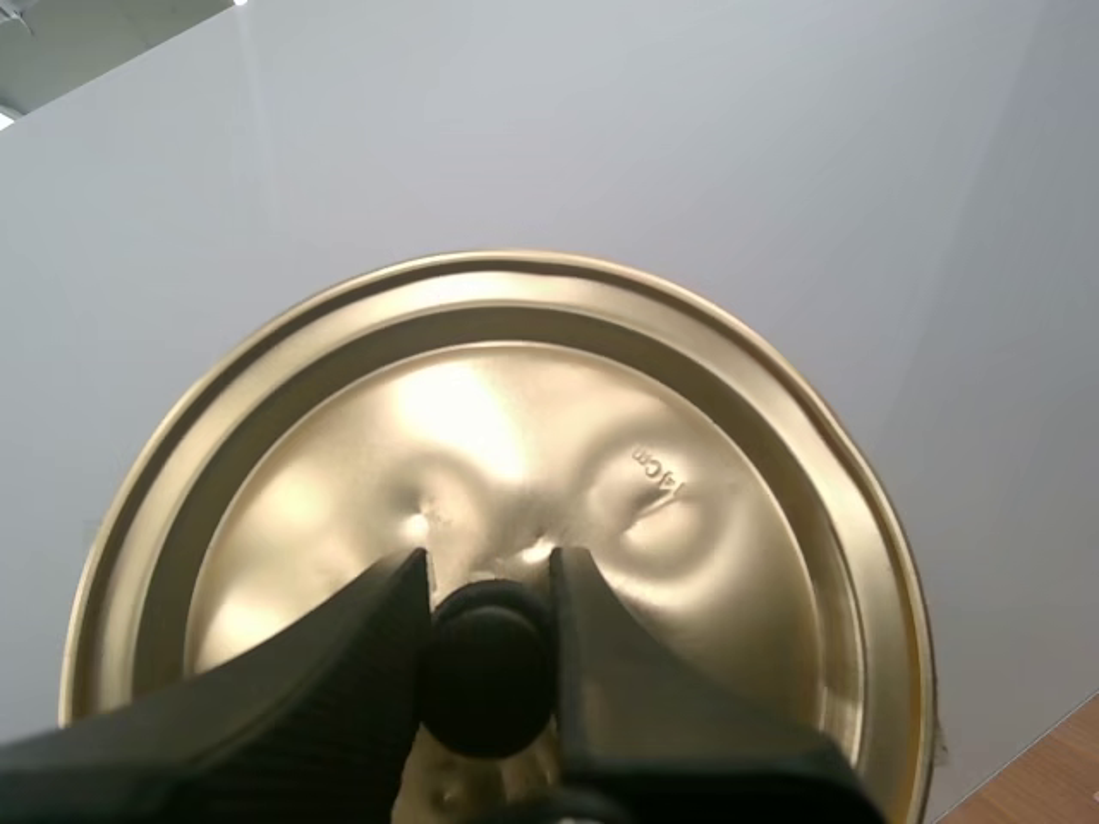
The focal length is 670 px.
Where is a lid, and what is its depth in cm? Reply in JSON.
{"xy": [490, 411], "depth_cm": 15.0}
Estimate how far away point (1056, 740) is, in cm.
56.3
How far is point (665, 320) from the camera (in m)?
0.144
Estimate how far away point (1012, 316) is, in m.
0.508
